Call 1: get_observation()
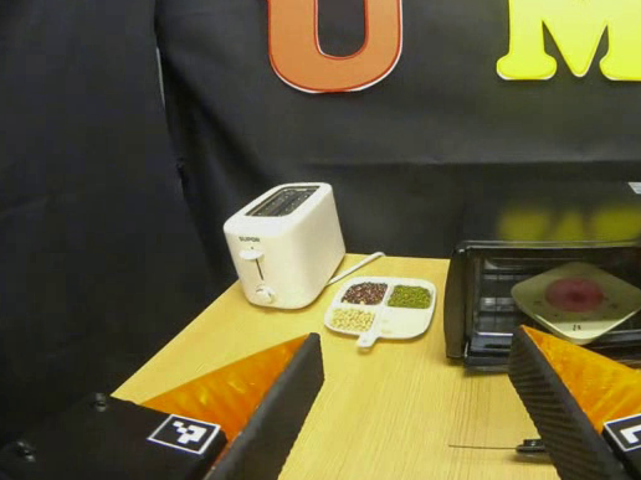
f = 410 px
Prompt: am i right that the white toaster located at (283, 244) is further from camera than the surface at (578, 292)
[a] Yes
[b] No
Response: [a] Yes

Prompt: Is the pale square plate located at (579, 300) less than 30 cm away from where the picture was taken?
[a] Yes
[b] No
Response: [b] No

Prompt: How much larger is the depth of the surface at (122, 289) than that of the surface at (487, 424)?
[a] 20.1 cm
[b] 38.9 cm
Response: [b] 38.9 cm

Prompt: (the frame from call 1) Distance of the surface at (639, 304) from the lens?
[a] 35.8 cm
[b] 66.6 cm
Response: [a] 35.8 cm

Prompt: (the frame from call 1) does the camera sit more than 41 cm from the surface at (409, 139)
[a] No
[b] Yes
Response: [b] Yes

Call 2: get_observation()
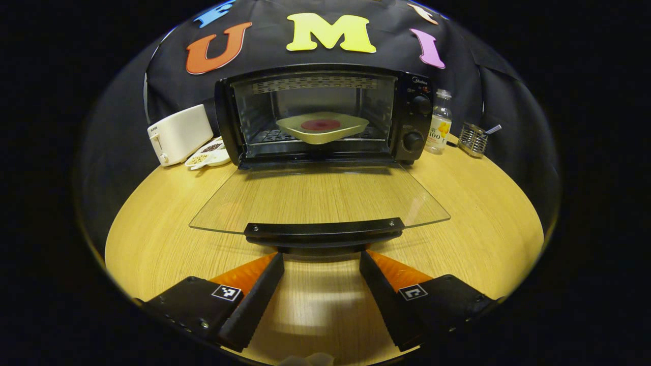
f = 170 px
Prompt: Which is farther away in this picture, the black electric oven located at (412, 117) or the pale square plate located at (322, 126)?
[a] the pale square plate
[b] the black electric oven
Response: [a] the pale square plate

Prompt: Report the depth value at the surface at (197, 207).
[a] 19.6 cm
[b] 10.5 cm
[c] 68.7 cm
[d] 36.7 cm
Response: [a] 19.6 cm

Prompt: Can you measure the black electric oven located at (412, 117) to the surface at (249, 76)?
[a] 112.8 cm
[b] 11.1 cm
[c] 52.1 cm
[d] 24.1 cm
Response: [d] 24.1 cm

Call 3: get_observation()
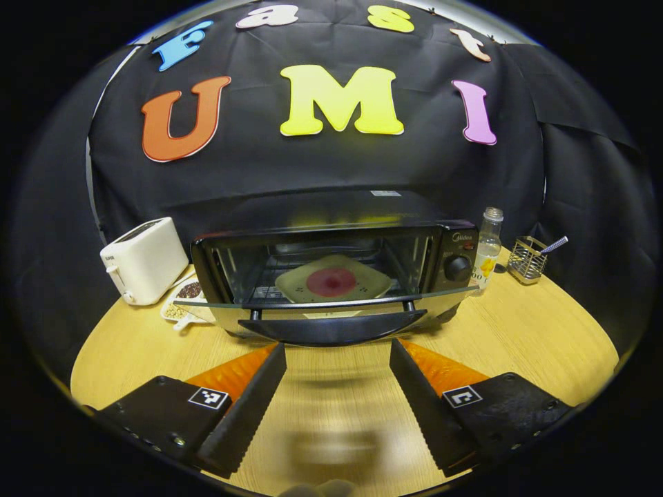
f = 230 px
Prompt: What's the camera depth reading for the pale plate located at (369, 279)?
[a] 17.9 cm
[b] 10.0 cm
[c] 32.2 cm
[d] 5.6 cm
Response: [c] 32.2 cm

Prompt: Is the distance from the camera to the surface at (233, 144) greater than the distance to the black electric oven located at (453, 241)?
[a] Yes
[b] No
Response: [a] Yes

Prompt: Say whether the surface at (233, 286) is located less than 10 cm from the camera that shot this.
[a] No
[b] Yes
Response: [a] No

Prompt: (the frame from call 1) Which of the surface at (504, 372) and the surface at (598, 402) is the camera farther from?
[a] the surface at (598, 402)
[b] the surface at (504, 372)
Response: [b] the surface at (504, 372)

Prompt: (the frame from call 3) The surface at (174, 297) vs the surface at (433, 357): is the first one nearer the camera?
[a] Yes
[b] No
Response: [b] No

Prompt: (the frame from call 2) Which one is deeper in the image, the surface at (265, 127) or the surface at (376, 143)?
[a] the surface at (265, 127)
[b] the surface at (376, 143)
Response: [a] the surface at (265, 127)

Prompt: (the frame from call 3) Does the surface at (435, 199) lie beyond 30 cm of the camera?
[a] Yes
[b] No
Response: [a] Yes

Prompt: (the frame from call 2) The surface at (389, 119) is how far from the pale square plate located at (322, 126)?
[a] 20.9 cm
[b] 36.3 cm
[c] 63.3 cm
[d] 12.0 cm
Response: [d] 12.0 cm

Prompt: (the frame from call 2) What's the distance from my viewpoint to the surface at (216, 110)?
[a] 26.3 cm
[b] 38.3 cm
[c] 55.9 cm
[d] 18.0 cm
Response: [d] 18.0 cm

